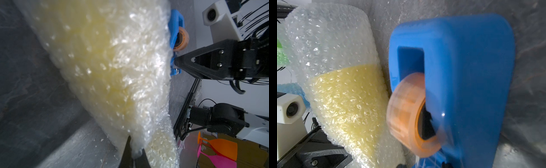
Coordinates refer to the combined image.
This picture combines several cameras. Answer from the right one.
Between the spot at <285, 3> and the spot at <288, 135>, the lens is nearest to the spot at <288, 135>.
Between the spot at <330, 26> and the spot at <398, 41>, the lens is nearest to the spot at <398, 41>.
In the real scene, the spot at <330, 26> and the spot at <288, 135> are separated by 156 mm, point to point.
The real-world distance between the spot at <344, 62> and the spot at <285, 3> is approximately 801 mm.
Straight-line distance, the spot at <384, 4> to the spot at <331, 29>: 66 mm.
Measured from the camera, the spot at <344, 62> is 180 mm away.
